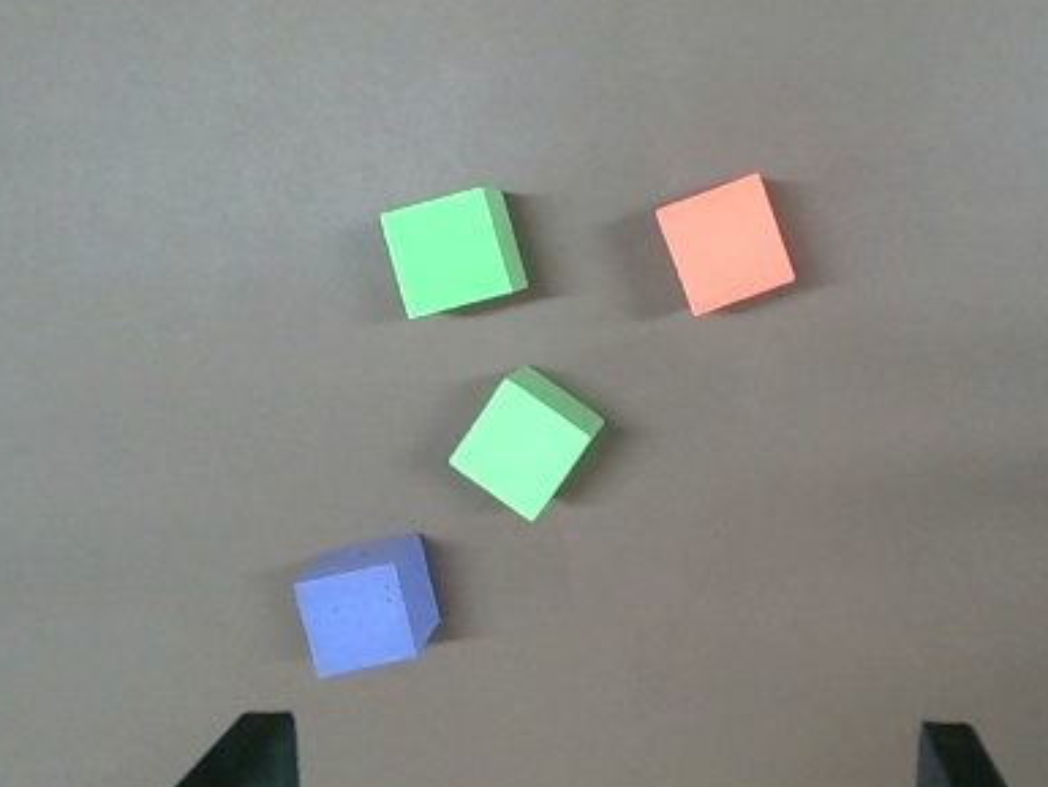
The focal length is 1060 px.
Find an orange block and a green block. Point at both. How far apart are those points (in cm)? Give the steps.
Orange block: at (725, 235), depth ≈ 58.0 cm
Green block: at (532, 434), depth ≈ 59.7 cm
Difference in the image plane ≈ 15.4 cm
Depth difference = 59.7 - 58.0 = 1.7 cm
Distance = √(difference in the image plane² + depth difference²) = √(15.4² + 1.7²) = 15.5 cm
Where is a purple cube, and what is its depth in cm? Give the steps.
Pixel: (368, 603)
Opposite edges: (304, 619), (432, 590)
Size in pixels = √((432 - 304)² + (619 - 590)²) = 131 px
Real size ≈ 7.6 cm
Distance from the camera = focal length · real size / size in pixels = 1060 · 7.6 / 131 = 61.5 cm
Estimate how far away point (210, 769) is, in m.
0.131
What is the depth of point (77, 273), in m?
0.648
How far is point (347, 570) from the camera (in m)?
0.619
